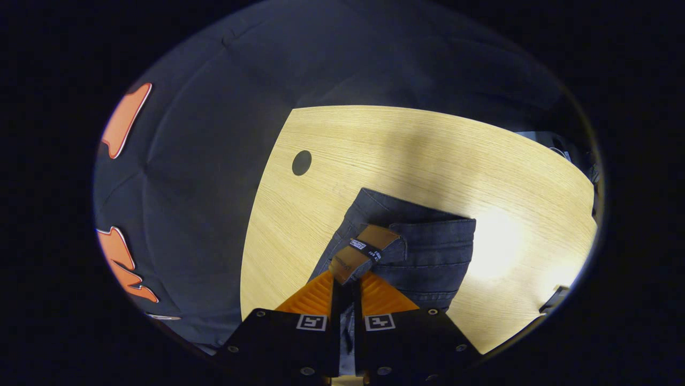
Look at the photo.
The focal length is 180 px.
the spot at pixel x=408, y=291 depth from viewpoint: 0.17 m
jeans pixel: x=428, y=257
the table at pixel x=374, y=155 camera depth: 0.25 m
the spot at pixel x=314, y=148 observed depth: 0.32 m
